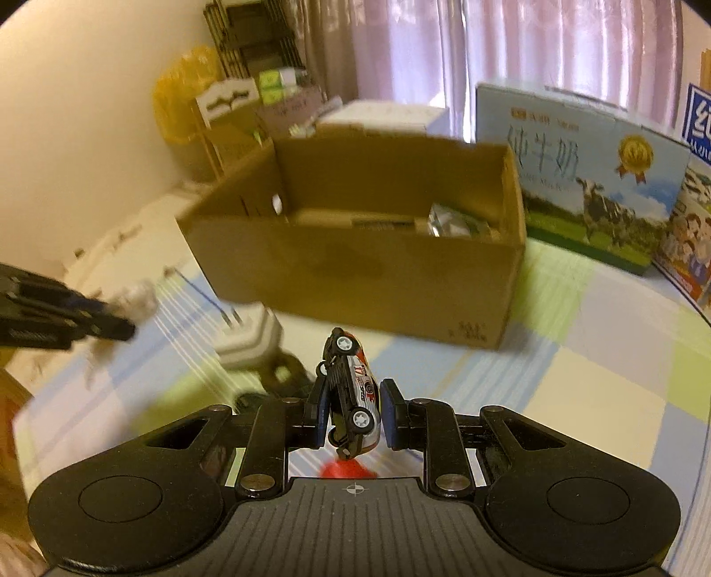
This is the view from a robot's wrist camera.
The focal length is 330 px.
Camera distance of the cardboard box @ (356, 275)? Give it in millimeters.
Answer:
282
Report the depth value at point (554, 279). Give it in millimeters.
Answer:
348
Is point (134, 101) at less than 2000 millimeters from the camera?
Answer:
yep
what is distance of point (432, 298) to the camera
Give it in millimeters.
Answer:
272
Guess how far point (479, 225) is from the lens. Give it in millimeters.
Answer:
408
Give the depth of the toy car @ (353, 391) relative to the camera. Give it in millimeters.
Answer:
116
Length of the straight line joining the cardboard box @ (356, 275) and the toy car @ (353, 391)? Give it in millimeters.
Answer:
175
